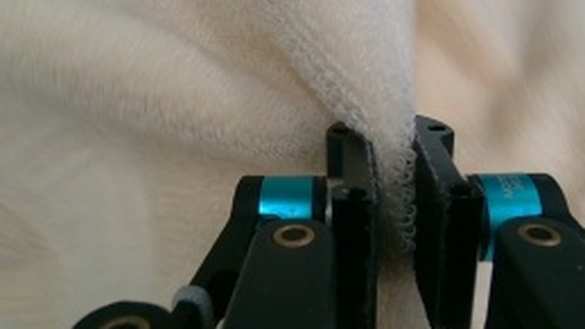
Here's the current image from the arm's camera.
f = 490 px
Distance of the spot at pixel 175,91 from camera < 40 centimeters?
Yes.

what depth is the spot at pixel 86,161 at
17.5 centimeters or so.

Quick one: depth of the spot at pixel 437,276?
It's about 8.4 centimeters away.

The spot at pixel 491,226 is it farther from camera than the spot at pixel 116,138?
No.

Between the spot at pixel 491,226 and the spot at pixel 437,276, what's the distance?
Approximately 1.3 centimeters.

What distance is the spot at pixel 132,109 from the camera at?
It's roughly 16.5 centimeters from the lens.

